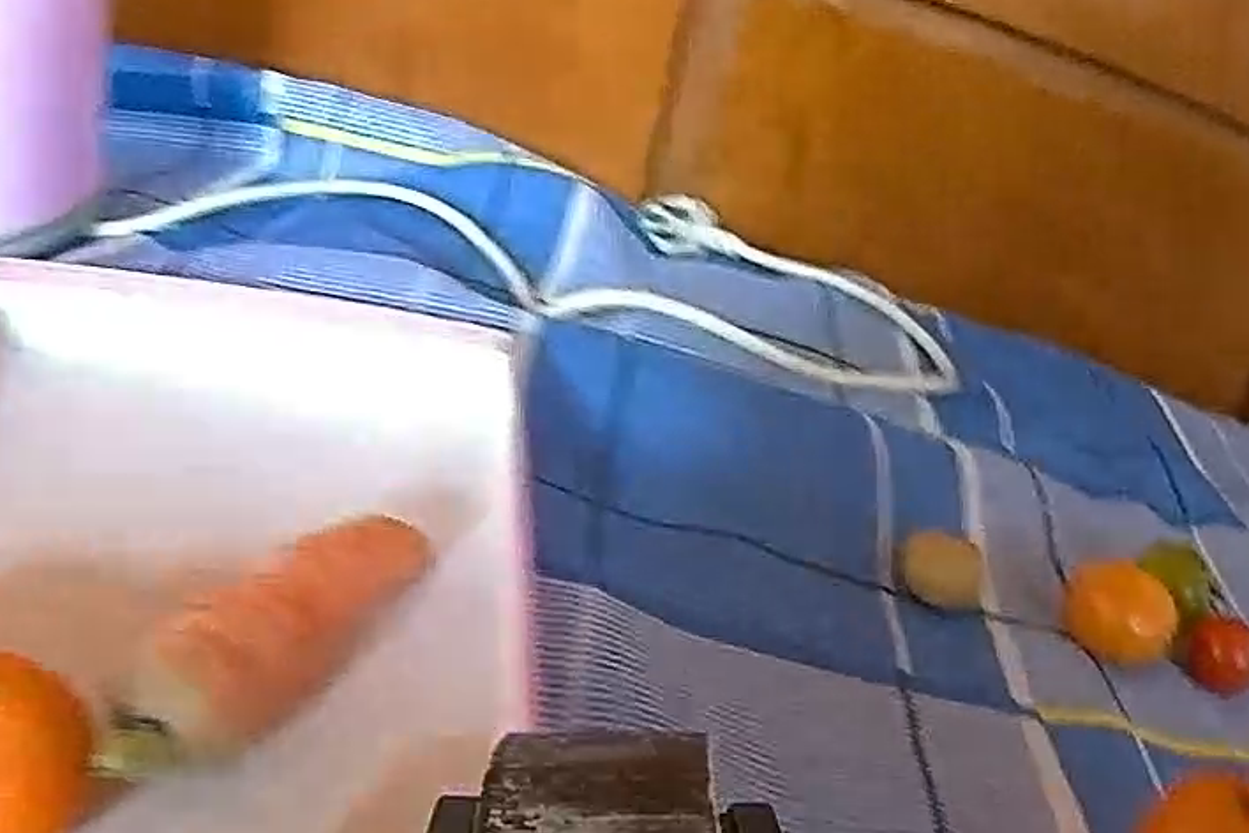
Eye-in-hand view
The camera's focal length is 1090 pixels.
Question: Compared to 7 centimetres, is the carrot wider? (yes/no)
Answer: no

